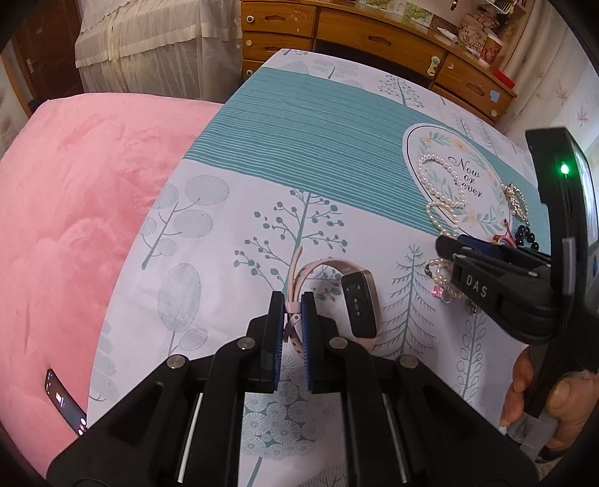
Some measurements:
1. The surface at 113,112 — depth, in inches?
17.3
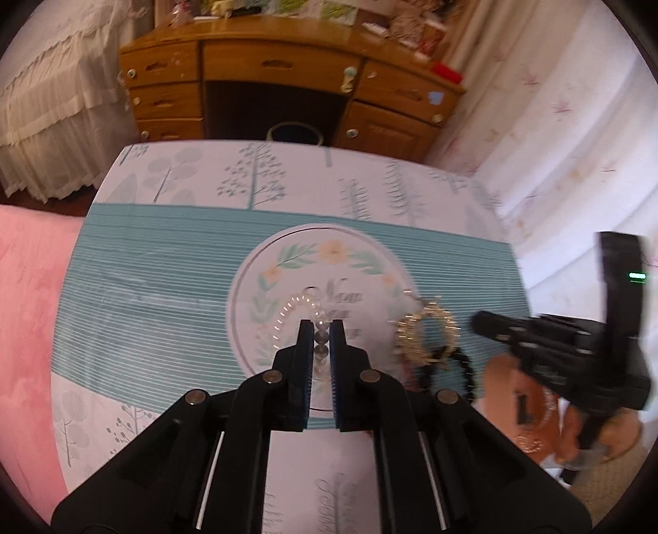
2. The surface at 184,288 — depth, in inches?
8.8
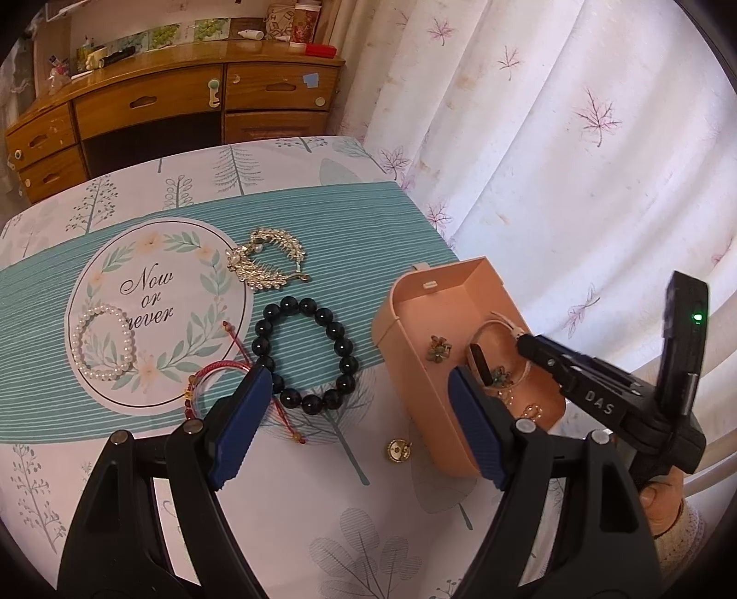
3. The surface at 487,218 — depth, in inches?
14.8
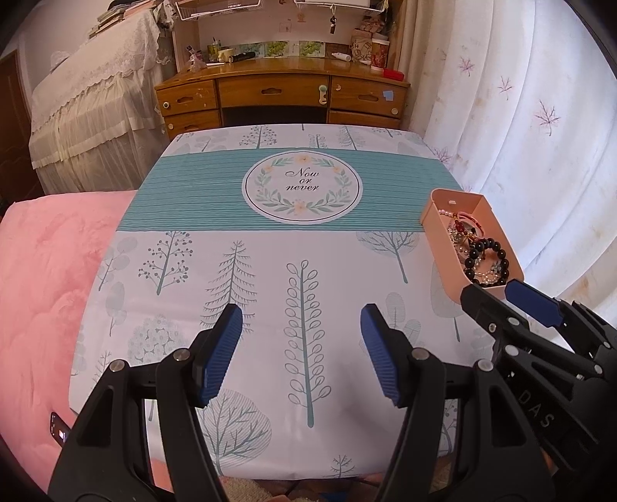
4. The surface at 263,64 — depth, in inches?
35.7
